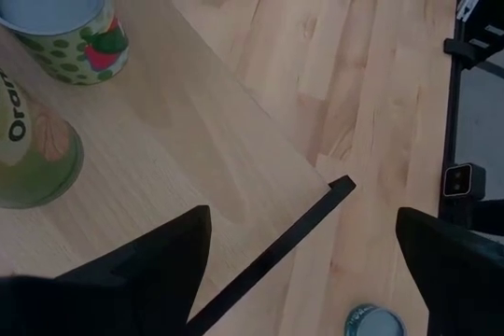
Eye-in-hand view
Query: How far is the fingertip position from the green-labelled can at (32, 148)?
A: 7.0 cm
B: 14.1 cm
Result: B
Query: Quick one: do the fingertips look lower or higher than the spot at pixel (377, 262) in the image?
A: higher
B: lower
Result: A
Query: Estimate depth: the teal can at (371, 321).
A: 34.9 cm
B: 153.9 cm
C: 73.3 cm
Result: A
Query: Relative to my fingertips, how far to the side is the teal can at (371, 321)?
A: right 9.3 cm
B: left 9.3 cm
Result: A
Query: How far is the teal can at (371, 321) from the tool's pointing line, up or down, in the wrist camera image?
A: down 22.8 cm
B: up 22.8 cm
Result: A
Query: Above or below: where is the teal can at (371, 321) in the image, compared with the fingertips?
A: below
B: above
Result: A
